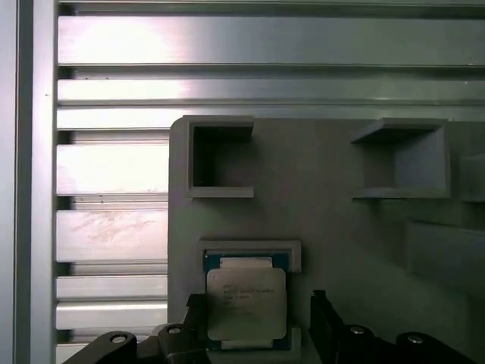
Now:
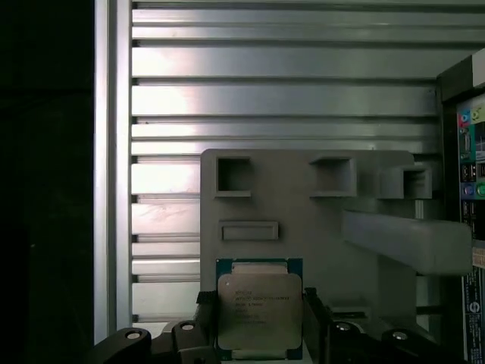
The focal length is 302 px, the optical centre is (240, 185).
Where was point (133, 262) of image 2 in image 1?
[59, 308]
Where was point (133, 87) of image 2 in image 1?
[62, 18]
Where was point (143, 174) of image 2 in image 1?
[78, 162]
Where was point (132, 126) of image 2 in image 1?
[60, 82]
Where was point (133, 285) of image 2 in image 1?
[58, 347]
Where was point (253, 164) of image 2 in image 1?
[258, 141]
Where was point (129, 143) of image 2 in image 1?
[53, 110]
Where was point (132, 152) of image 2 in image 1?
[59, 126]
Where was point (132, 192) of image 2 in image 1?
[59, 191]
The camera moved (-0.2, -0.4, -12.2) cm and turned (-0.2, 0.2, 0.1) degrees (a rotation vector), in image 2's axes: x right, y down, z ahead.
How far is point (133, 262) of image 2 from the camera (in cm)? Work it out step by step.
Same point in image 1: (59, 308)
Lens distortion: small
Without the rotation = (59, 308) rotated by (0.2, -0.2, -0.1) degrees = (58, 307)
Disparity in x = 58 − 133 = -75 px
Pixels from centre = 58 − 240 = -182 px
Depth = (focal length × move right − pixels from centre × move ahead) ÷ disparity = (302 × (-0.2) − (-182) × (-12.2)) ÷ (-75) = (-60.4 − 2220.4) ÷ (-75) = -2280.8 ÷ (-75) = 30.4 cm
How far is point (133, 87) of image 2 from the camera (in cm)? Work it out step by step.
Same point in image 1: (62, 18)
Lens distortion: small
Without the rotation = (62, 18) rotated by (0.2, -0.2, -0.1) degrees = (60, 17)
Disparity in x = 60 − 133 = -73 px
Pixels from centre = 60 − 240 = -180 px
Depth = (focal length × move right − pixels from centre × move ahead) ÷ disparity = (302 × (-0.2) − (-180) × (-12.2)) ÷ (-73) = (-60.4 − 2196) ÷ (-73) = -2256.4 ÷ (-73) = 30.9 cm
